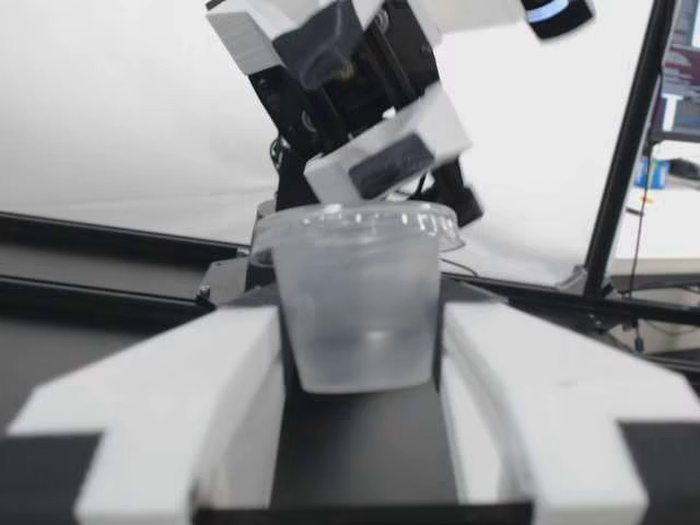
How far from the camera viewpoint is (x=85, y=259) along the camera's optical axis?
672 millimetres

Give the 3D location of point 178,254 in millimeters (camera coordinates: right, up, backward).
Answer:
(-199, 5, -720)

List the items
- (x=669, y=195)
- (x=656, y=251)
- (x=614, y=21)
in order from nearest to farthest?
(x=614, y=21) < (x=656, y=251) < (x=669, y=195)

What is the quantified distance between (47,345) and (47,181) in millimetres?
365

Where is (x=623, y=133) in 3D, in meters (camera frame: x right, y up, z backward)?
(0.261, 0.129, -0.722)

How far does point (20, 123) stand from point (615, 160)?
2.113 feet

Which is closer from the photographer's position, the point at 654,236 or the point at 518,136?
the point at 518,136

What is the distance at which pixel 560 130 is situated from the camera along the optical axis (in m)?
0.77

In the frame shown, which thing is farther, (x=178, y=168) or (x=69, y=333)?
(x=178, y=168)

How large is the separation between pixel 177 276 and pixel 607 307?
0.46m

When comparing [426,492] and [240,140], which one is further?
[240,140]

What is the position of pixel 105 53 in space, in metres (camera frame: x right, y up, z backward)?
(-0.293, 0.227, -0.767)

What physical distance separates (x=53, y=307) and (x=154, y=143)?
0.32m

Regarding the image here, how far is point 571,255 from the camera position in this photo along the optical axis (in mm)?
807

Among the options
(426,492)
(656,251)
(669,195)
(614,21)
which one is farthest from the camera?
(669,195)

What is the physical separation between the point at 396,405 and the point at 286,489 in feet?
0.42

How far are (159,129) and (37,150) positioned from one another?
5.27 inches

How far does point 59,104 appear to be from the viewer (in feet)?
2.53

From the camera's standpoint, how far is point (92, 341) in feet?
1.67

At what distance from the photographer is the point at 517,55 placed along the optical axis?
74.8 cm

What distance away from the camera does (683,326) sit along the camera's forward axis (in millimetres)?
776

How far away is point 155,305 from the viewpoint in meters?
0.56

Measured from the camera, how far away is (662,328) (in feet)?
2.54
